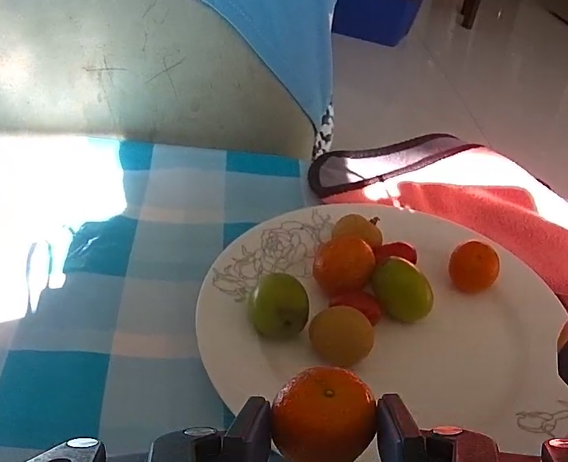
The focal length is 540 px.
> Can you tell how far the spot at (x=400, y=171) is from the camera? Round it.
0.38 m.
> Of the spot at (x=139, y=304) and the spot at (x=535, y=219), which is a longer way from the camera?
The spot at (x=535, y=219).
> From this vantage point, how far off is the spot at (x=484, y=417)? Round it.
0.23 m.
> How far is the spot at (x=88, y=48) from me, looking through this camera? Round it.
0.36 m.
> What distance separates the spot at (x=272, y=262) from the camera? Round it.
0.30 m.
